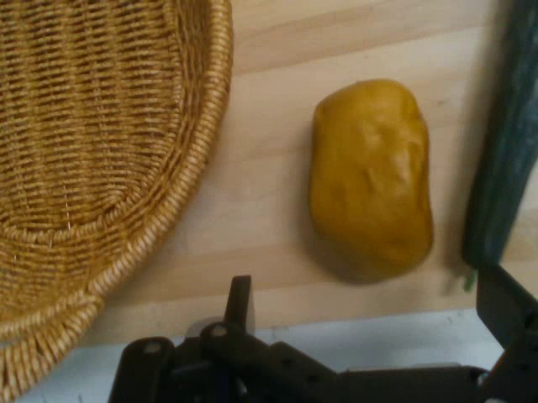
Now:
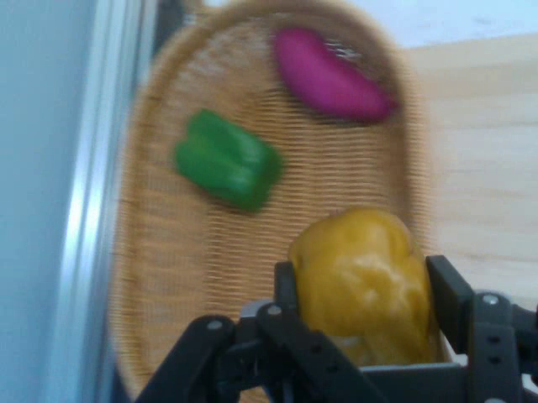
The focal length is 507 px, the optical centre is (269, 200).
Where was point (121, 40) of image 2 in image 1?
out of view
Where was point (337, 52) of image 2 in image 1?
out of view
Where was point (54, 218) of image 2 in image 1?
out of view
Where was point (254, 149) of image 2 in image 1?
out of view
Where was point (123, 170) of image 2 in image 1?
out of view
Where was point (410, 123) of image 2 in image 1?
out of view
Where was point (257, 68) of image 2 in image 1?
out of view
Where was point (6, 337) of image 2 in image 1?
out of view
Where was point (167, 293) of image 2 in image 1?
out of view
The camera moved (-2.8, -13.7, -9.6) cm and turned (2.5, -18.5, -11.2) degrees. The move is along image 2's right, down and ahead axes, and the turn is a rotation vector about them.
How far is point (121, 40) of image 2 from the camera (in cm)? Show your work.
Match in image 1: out of view, so can't triangulate
Depth by eye: about 52.4 cm
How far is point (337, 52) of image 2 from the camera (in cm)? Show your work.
Match in image 1: out of view, so can't triangulate
Depth by eye: about 39.5 cm
